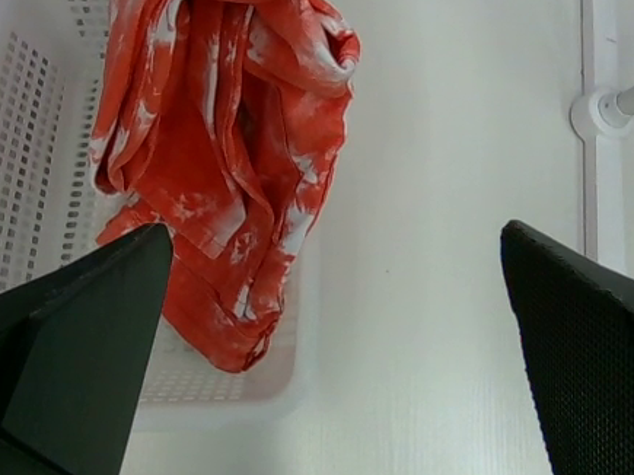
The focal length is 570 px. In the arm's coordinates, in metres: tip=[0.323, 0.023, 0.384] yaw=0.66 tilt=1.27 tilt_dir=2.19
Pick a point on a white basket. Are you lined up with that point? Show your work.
White basket: at (22, 213)
Spot straight below the gripper: (293, 339)
Offset right in the picture ≈ -0.225 m
Offset up in the picture ≈ 0.103 m
Picture right, in the arm's axes = (cos(yaw), sin(yaw)) = (cos(0.66), sin(0.66)) = (0.790, 0.613)
Picture up, in the arm's axes = (-sin(yaw), cos(yaw)) = (-0.613, 0.790)
Move = offset right × picture right + offset up × picture up = -0.225 × (0.790, 0.613) + 0.103 × (-0.613, 0.790) = (-0.241, -0.057) m
Target = tip + move = (0.323, 0.023) + (-0.241, -0.057) = (0.082, -0.034) m
Distance to move = √((-0.241)² + (-0.057)²) = 0.248 m
Lined up (within 0.02 m)? 0.248 ≥ 0.02, so no
